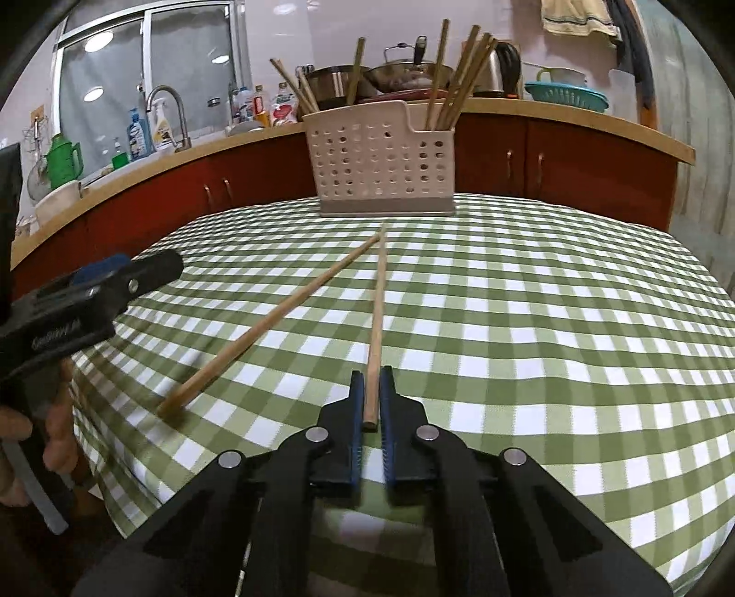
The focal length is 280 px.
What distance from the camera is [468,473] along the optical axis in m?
0.061

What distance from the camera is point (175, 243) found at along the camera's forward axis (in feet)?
1.352

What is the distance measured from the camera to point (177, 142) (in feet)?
2.758

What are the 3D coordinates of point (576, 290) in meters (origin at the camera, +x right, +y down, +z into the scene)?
(0.158, -0.015, 0.174)

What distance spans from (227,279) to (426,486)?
0.257m

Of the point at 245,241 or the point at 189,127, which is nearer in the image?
the point at 245,241

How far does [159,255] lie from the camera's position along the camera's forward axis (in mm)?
118

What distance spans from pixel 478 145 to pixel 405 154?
390mm

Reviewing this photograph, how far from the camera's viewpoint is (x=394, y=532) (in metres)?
0.075

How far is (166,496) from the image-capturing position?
8.1 cm

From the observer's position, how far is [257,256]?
28.8 cm

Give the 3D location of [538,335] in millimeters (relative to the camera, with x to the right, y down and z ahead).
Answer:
(98, 15, 143)

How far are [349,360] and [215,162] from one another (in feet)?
2.653

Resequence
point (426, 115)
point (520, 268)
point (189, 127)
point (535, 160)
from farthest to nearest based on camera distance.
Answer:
point (189, 127) > point (535, 160) > point (426, 115) > point (520, 268)

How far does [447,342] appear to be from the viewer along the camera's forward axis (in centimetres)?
15.0

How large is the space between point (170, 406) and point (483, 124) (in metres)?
0.719

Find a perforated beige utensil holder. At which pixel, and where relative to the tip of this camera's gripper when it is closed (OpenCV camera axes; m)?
(381, 160), offset (0.012, -0.213, 0.174)

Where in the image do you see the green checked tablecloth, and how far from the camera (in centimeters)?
[551, 321], 15.1 centimeters

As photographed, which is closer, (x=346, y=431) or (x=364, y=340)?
(x=346, y=431)
